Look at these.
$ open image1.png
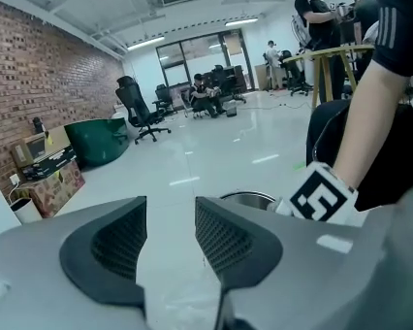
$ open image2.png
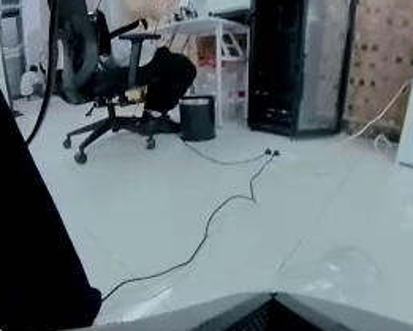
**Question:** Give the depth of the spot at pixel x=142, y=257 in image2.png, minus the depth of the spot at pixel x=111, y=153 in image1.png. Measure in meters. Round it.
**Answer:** -1.1 meters

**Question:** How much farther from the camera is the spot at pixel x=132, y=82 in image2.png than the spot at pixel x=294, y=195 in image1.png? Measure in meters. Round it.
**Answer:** 1.1 meters

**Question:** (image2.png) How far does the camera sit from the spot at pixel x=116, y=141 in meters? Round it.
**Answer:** roughly 1.6 meters

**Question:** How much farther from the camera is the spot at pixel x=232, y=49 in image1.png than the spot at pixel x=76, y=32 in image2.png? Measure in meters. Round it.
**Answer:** 2.9 meters

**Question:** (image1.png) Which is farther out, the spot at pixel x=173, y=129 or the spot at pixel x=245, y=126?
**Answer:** the spot at pixel x=173, y=129

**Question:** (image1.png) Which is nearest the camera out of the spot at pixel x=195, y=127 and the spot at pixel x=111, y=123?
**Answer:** the spot at pixel x=111, y=123

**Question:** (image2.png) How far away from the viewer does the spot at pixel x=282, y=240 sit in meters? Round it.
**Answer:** roughly 0.6 meters

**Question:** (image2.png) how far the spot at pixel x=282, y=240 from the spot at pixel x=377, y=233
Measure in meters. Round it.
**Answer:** roughly 0.3 meters

